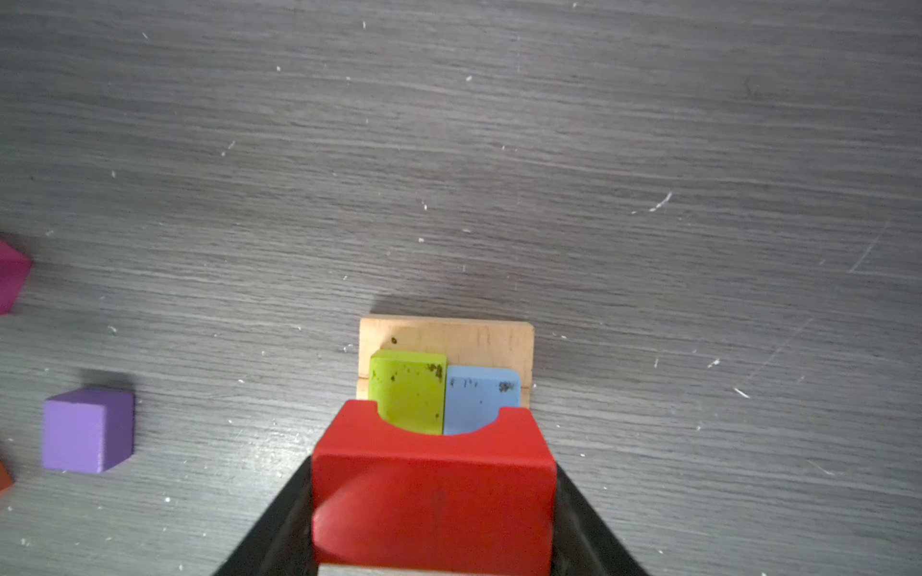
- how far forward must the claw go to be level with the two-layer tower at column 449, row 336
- Around 5.1 cm to go.
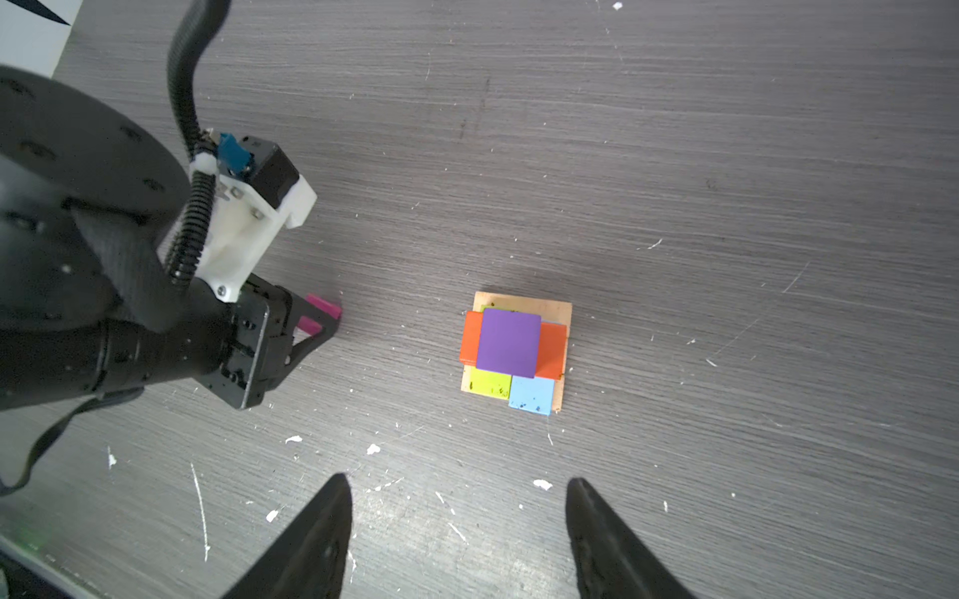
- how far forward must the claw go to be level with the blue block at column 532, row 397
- Around 11.6 cm to go.
